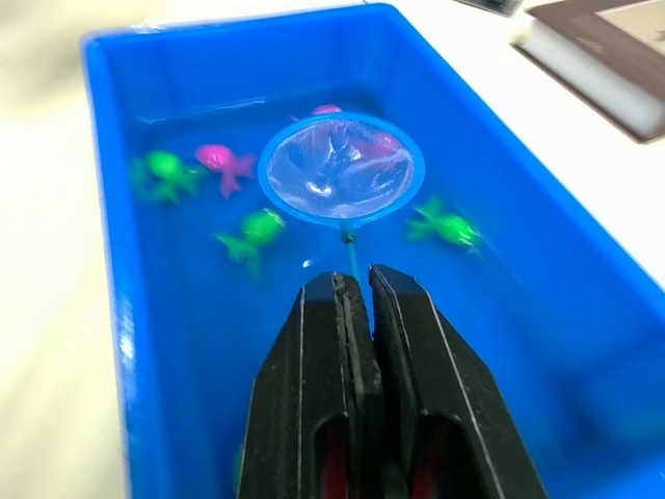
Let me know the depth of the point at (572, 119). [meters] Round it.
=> 0.33 m or so.
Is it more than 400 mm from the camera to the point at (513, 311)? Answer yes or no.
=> No
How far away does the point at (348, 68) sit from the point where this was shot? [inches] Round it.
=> Roughly 11 in from the viewpoint.
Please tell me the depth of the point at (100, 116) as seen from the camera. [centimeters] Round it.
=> 19 cm from the camera.
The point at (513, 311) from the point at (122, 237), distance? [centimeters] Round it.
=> Around 18 cm.
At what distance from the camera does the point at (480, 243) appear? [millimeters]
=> The point at (480, 243) sits about 220 mm away.
